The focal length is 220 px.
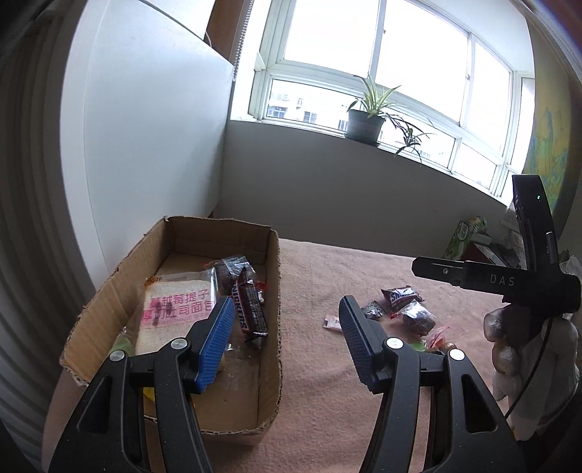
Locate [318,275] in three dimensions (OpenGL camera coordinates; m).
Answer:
(0.048, -0.051, -0.333)

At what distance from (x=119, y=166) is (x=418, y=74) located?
1894 mm

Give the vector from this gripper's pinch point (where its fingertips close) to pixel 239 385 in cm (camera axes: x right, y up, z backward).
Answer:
(-4.1, -9.2, -3.6)

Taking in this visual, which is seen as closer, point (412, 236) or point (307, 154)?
point (307, 154)

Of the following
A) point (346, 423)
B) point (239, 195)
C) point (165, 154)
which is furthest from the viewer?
point (239, 195)

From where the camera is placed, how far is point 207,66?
38.9 cm

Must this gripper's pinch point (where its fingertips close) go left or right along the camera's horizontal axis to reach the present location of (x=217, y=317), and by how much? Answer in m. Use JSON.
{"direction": "left", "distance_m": 0.031}

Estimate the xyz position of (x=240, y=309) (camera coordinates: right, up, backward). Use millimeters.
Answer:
(-46, -66, -209)

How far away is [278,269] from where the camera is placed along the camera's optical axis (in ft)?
0.761

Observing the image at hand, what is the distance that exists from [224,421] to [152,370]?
12.3 centimetres

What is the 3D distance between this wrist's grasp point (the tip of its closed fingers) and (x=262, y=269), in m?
0.193

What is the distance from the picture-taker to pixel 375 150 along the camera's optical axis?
728 millimetres

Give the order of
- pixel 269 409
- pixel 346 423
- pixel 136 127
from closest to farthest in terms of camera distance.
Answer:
pixel 269 409, pixel 346 423, pixel 136 127

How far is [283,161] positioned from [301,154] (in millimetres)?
68

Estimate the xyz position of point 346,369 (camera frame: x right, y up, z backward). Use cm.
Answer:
(6.2, -13.3, -20.1)

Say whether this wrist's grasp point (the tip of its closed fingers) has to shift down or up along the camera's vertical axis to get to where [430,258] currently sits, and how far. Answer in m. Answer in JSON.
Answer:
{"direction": "up", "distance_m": 0.020}

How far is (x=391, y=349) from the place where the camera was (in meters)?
0.070

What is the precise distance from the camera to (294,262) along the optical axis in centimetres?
35.3

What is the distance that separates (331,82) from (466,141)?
1.249 metres

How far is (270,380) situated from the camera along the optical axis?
14.4 centimetres

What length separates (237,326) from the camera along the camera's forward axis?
0.225m

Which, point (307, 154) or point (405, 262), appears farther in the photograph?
point (307, 154)

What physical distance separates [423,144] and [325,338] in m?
1.771

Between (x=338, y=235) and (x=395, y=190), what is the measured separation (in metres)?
0.301

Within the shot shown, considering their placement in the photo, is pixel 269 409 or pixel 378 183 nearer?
pixel 269 409

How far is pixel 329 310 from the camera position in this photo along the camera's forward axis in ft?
0.913

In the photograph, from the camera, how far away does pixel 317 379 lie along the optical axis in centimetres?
18.6
